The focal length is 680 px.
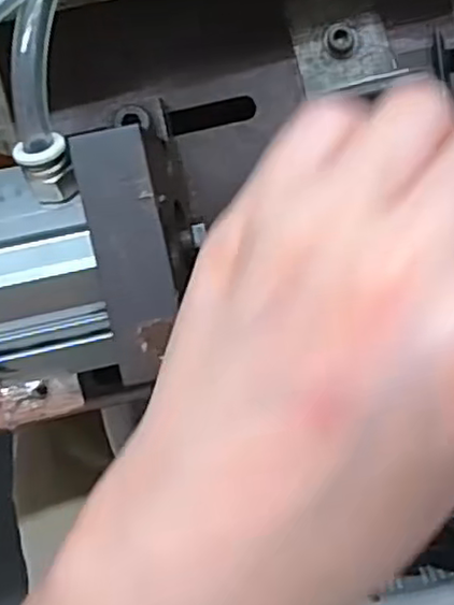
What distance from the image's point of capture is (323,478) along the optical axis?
0.407 ft

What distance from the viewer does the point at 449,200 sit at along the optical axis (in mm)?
125

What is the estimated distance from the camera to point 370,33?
0.785ft

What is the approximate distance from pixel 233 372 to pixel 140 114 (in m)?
0.13

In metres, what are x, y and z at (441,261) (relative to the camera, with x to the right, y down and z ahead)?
(0.039, -0.007, 0.118)

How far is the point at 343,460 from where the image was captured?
4.82 inches

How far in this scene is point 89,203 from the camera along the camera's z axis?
0.19 m

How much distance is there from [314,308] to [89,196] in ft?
0.30

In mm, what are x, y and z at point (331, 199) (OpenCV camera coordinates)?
(21, -21, 131)

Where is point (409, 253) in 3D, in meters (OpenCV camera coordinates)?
(0.033, -0.009, 0.118)

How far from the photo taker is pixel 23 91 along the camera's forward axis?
193 millimetres

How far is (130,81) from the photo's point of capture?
0.26m

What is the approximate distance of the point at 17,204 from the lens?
0.21 m

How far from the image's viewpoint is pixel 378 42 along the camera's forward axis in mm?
240
